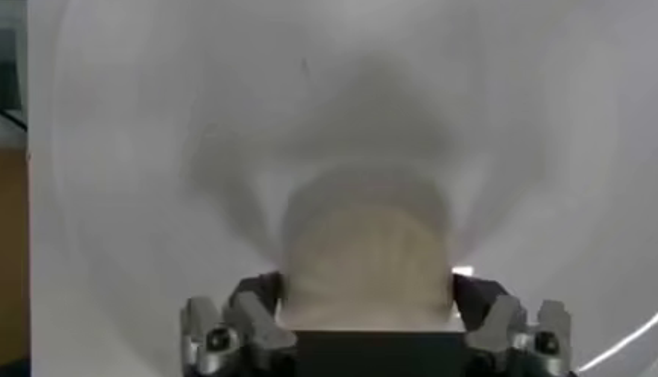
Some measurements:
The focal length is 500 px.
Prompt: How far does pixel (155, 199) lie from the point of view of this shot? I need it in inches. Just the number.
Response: 9.6

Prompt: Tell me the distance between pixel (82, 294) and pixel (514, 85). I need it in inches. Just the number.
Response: 9.5

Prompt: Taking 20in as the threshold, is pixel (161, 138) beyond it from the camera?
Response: No.

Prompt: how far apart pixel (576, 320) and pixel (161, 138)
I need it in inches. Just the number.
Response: 8.9

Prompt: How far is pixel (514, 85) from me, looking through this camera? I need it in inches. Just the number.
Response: 9.5

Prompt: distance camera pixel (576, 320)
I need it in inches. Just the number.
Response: 9.9

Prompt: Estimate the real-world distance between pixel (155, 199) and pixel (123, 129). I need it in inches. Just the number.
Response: 1.4

